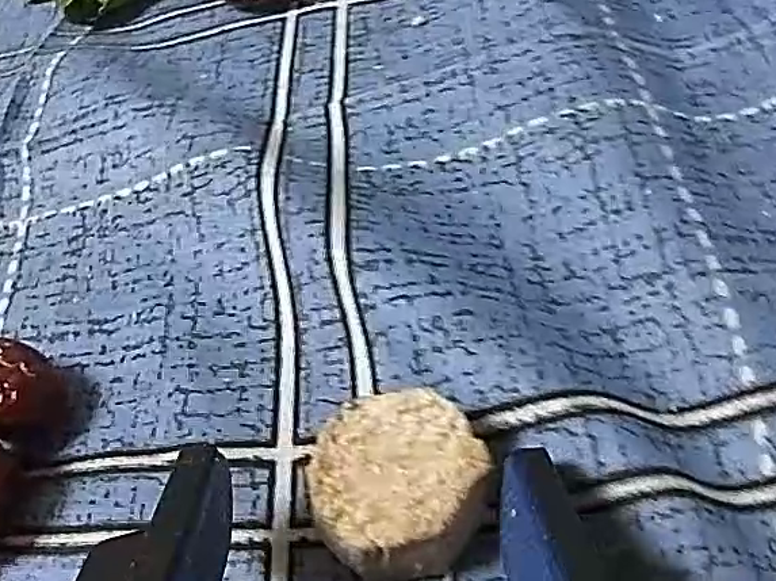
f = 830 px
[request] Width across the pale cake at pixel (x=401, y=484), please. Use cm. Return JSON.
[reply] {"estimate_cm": 2.8}
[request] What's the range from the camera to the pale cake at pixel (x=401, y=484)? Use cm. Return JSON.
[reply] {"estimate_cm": 11.7}
